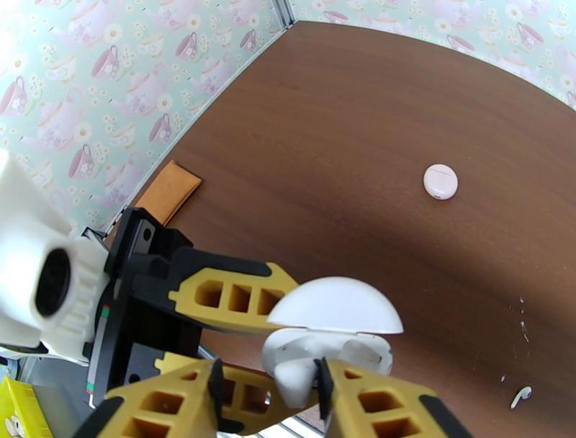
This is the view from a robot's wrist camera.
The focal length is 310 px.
Checking the spot at (x=294, y=22) against the spot at (x=181, y=62), the farther from the camera turns out to be the spot at (x=294, y=22).
The depth of the spot at (x=203, y=361) is 8.4 centimetres.
Relative to the camera, the spot at (x=295, y=79) sits at a depth of 54.2 centimetres.
The camera sees the spot at (x=135, y=372) at a depth of 9.5 centimetres.
